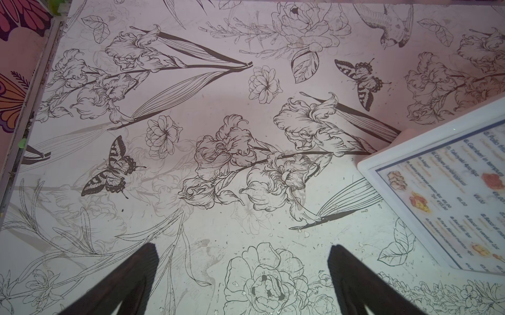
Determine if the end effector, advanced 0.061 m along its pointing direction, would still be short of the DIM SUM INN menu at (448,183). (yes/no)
yes
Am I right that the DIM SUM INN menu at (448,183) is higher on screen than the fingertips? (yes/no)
Yes.
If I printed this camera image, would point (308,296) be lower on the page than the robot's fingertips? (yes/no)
Yes.
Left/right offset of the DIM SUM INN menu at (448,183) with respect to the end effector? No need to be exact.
Probably 8 in to the right.
